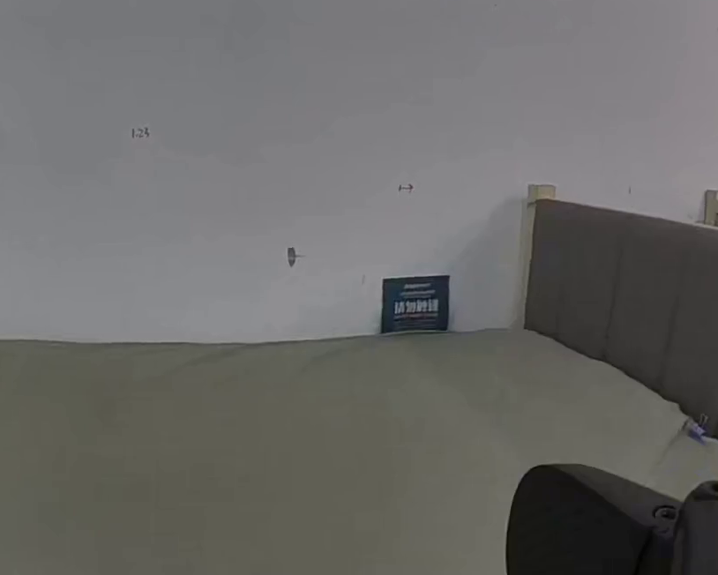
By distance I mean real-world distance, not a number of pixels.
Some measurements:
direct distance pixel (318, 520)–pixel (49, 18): 110 centimeters
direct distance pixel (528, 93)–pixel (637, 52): 47 centimeters
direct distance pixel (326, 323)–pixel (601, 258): 63 centimeters
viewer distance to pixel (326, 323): 120 centimeters
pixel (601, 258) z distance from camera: 96 centimeters
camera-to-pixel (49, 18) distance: 84 centimeters
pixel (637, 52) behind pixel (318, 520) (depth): 75 centimeters
